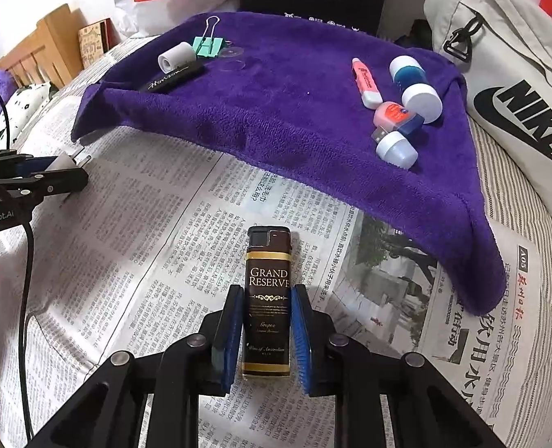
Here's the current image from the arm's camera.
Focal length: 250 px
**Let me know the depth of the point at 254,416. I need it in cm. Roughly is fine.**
9 cm

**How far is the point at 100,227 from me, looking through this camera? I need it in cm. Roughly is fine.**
14 cm

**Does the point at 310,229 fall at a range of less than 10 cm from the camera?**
nope

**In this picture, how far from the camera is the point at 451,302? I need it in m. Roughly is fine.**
0.12 m

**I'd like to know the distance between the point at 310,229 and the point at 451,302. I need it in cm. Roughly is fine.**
10 cm

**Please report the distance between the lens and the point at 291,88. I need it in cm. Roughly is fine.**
20 cm

